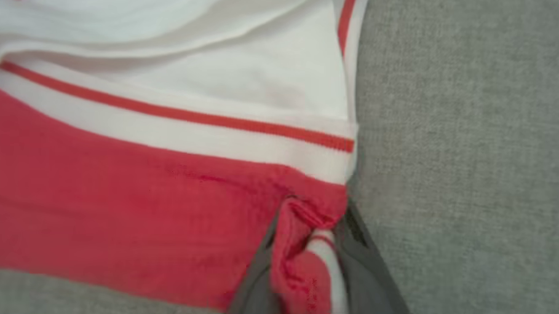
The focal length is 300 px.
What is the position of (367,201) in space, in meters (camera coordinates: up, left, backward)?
(-0.014, -0.027, -0.091)

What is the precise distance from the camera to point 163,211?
0.099 meters

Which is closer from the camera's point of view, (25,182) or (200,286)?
(200,286)

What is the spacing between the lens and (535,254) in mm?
78

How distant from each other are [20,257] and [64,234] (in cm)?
2.0

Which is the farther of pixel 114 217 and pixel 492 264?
pixel 114 217

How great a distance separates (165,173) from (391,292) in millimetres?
76

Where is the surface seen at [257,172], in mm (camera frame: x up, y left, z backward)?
(-5, 6, -93)

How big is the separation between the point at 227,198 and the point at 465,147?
75 millimetres

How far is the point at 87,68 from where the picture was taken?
0.366ft

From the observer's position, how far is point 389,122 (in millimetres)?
95

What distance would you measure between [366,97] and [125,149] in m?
0.081

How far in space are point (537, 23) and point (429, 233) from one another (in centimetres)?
8.1

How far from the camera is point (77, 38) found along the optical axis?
0.109m

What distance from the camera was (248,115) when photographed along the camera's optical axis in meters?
0.098

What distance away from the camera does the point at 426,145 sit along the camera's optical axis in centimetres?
9.1

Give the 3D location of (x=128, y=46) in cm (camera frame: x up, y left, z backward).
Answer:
(3.6, 4.9, -10.6)

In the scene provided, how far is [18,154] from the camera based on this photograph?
115 millimetres

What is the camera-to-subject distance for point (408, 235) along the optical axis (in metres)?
0.086

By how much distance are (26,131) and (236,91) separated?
3.18 inches

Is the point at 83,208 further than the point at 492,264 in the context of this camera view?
Yes
